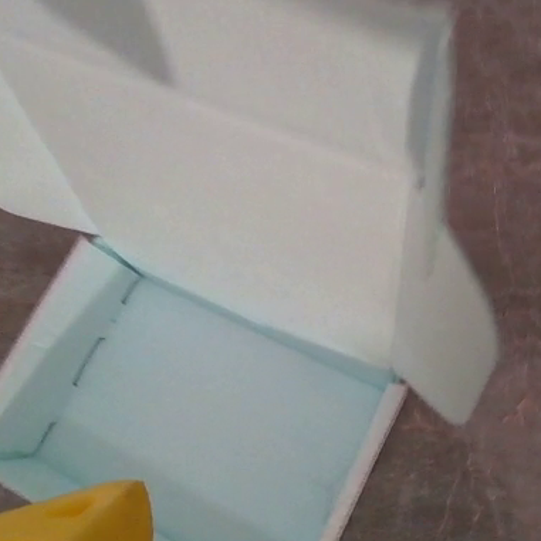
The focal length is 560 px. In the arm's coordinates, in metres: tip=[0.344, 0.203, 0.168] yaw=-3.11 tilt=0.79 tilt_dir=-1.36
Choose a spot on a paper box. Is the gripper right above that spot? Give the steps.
Paper box: at (237, 122)
Where the gripper would land: (412, 490)
Offset right in the picture ≈ -0.030 m
Offset up in the picture ≈ 0.089 m
Picture right, in the arm's axes = (cos(yaw), sin(yaw)) = (cos(-3.11), sin(-3.11)) = (-1.000, -0.032)
Picture up, in the arm's axes = (-sin(yaw), cos(yaw)) = (0.032, -1.000)
Move = offset right × picture right + offset up × picture up = -0.030 × (-1.000, -0.032) + 0.089 × (0.032, -1.000) = (0.033, -0.088) m
New position = tip + move = (0.344, 0.203) + (0.033, -0.088) = (0.377, 0.115) m
Distance to move = √(0.033² + (-0.088)²) = 0.094 m
Lined up (within 0.02 m)? 0.094 ≥ 0.02, so no
